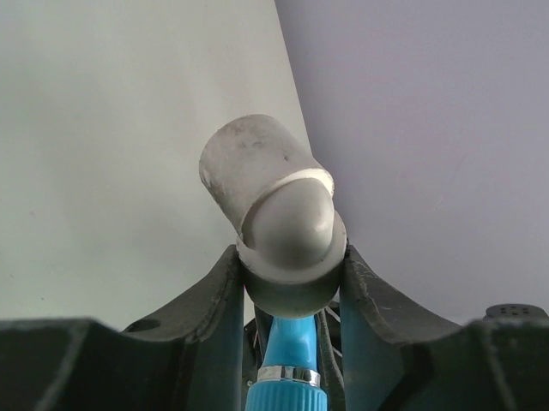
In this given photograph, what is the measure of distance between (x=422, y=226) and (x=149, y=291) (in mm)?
592

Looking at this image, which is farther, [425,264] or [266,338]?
[425,264]

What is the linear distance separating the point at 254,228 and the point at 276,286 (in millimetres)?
21

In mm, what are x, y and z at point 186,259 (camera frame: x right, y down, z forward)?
(-121, 76, 523)

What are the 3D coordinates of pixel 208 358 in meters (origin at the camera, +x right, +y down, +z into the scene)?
(-0.012, 0.029, 0.070)

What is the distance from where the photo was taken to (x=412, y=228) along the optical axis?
81.8 cm

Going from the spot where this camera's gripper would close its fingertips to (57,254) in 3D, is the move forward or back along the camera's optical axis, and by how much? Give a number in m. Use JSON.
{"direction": "forward", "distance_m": 0.244}

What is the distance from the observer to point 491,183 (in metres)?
0.70

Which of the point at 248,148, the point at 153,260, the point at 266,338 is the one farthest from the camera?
the point at 153,260

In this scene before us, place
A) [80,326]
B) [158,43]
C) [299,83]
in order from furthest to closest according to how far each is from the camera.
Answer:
[299,83], [158,43], [80,326]

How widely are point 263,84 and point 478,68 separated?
1.333ft

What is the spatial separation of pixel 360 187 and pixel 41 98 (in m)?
0.64

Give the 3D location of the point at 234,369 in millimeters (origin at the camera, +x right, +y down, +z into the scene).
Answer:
(-11, 44, 99)

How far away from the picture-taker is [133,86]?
0.49 m

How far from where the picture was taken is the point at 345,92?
816 mm

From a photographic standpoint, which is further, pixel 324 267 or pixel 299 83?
pixel 299 83

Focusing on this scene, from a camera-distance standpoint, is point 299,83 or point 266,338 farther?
point 299,83

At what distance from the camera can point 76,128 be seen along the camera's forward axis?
1.392 feet

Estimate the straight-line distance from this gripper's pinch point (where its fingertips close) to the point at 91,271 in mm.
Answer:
346

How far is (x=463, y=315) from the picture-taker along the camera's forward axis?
807 millimetres

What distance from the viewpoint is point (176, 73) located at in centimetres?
54.9

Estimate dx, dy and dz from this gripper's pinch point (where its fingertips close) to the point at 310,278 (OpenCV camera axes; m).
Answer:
(0.004, 0.006, -0.027)

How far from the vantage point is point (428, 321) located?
0.237 feet

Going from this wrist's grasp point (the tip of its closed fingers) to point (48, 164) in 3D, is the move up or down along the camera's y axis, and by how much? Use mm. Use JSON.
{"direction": "up", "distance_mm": 61}

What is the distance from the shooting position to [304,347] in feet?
0.57

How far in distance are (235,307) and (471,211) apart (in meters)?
0.76

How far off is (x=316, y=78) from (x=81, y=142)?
0.57 m
